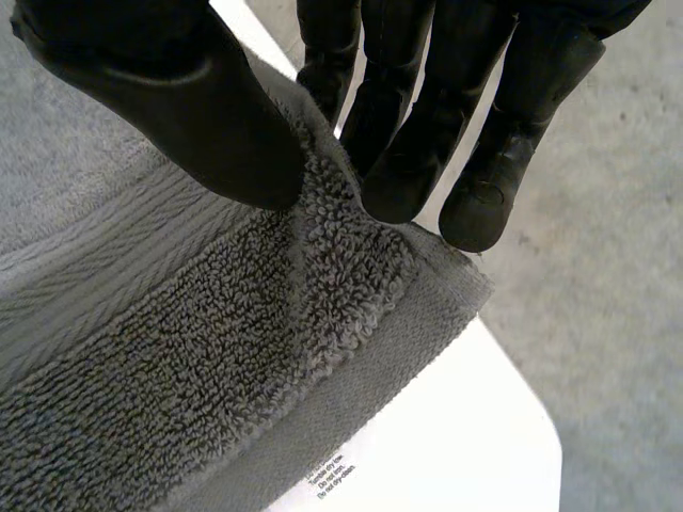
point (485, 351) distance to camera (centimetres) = 52.4
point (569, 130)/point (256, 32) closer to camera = point (569, 130)
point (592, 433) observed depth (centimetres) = 53.2
